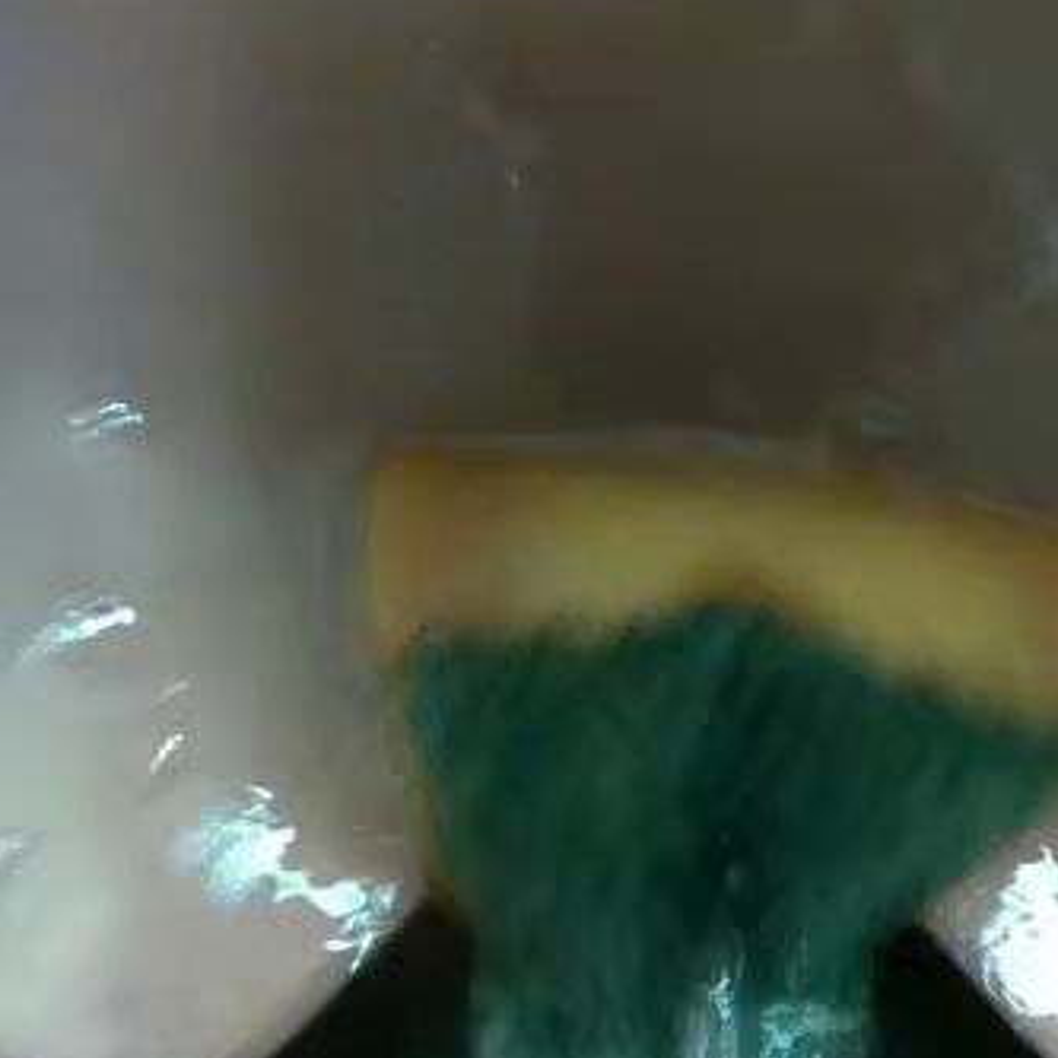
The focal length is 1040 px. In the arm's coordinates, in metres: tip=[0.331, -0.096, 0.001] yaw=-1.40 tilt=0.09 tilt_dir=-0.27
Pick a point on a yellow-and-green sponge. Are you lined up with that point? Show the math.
Yellow-and-green sponge: at (738, 760)
Where the gripper would land: (657, 900)
Error right in the image ≈ 0.006 m
Error up in the image ≈ 0.021 m
Image right, in the arm's axes = (cos(yaw), sin(yaw)) = (cos(-1.40), sin(-1.40)) = (0.170, -0.985)
Image up, in the arm's axes = (-sin(yaw), cos(yaw)) = (0.985, 0.170)
Move = error right × image right + error up × image up = 0.006 × (0.170, -0.985) + 0.021 × (0.985, 0.170) = (0.022, -0.002) m
New position = tip + move = (0.331, -0.096) + (0.022, -0.002) = (0.353, -0.098) m
Length of the move = √(0.022² + (-0.002)²) = 0.022 m
Lined up (within 0.02 m)? 0.022 ≥ 0.02, so no
